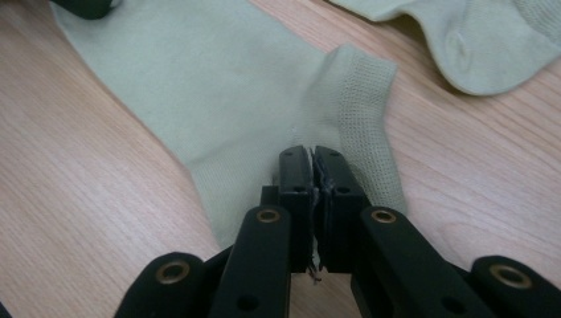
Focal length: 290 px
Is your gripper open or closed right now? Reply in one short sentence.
My gripper is closed, or very nearly so.
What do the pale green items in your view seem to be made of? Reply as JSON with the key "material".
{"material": "knitted fabric"}
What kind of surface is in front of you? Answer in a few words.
A light wood-grain tabletop
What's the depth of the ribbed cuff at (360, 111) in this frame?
About 4.0 inches.
